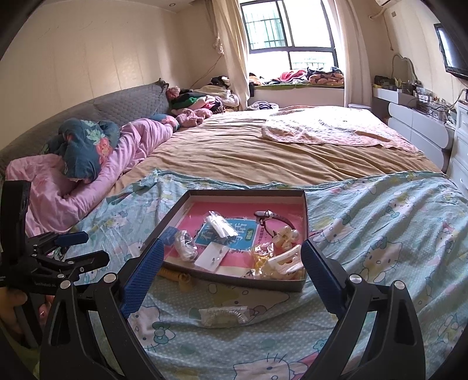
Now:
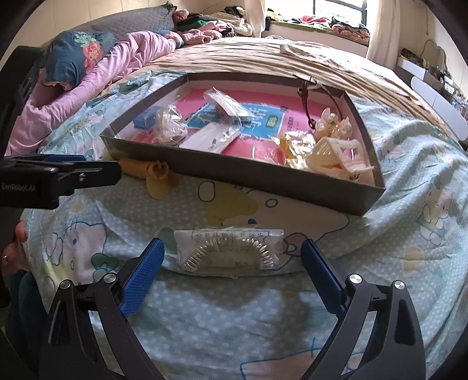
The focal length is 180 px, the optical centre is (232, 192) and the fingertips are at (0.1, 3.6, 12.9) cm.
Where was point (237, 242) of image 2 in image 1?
[227, 312]
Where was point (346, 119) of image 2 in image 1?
[295, 228]
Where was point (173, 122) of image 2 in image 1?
[187, 246]
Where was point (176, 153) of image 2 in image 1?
[194, 271]
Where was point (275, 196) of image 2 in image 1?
[247, 289]
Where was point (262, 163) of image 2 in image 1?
[239, 277]
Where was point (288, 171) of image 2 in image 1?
[251, 280]
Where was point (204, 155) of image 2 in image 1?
[209, 273]
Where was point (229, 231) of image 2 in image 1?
[223, 308]
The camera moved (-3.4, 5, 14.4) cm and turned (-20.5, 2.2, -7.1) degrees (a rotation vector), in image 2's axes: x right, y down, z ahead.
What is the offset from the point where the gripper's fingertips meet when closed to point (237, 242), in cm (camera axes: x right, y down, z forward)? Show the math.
In image 1: (227, 312)
Lens distortion: too large to triangulate
Depth by eye ≈ 10.4 cm
Right of the camera = (x - centre x) * depth / focal length = (237 - 232) * 10.4 / 180 = 0.3 cm
Down from the camera = (y - centre y) * depth / focal length = (242 - 192) * 10.4 / 180 = 2.9 cm
Offset = (right, down, depth) - fingertips = (0.3, 2.9, 10.4) - (0.1, 3.6, 12.9) = (0.2, -0.7, -2.5) cm
Would the fingertips close on that exact spot? maybe
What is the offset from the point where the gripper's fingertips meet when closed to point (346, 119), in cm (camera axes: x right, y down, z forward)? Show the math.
In image 1: (295, 228)
Lens distortion: too large to triangulate
Depth by eye ≈ 16.0 cm
Right of the camera ≈ 12.8 cm
Down from the camera ≈ -8.2 cm
Offset = (right, down, depth) - fingertips = (12.8, -8.2, 16.0) - (0.1, 3.6, 12.9) = (12.7, -11.8, 3.1) cm
Would the fingertips close on that exact spot? no
